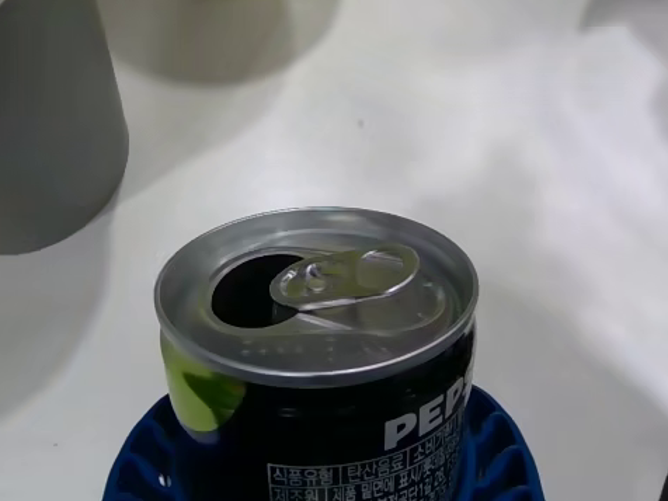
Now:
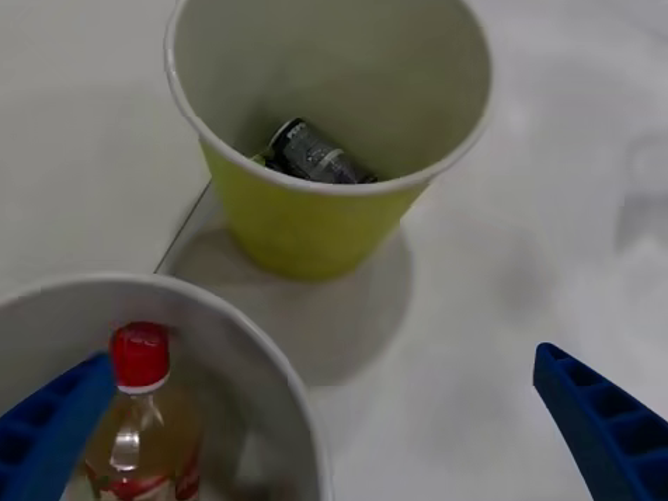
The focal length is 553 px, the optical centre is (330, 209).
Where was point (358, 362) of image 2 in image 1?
[260, 71]
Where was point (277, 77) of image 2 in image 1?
out of view
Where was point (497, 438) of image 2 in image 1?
[396, 171]
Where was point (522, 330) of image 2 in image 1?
[453, 80]
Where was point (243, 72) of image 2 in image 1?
out of view
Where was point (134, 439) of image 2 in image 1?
out of view
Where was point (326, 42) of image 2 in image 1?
out of view
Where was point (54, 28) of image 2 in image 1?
out of view
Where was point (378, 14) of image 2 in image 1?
out of view
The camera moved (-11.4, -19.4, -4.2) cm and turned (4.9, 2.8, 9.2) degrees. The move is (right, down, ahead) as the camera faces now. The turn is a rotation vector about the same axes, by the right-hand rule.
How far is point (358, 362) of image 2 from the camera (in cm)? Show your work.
In image 1: (260, 71)
Lens distortion: small
Without the rotation = (260, 71) rotated by (-4.9, -2.8, -9.2) degrees = (217, 134)
Shift in y = 134 - 362 = -228 px
Pixels from centre = 134 - 209 = -75 px
Depth = (focal length * move down - pixels from centre * move ahead) / shift = (553 * (-19.4) - (-75) * (-4.2)) / (-228) = (-10728.2 - 315) / (-228) = -11043.2 / (-228) = 48.4 cm
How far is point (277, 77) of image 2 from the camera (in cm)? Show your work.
In image 1: out of view, so can't triangulate
Depth by eye ~ 48.0 cm
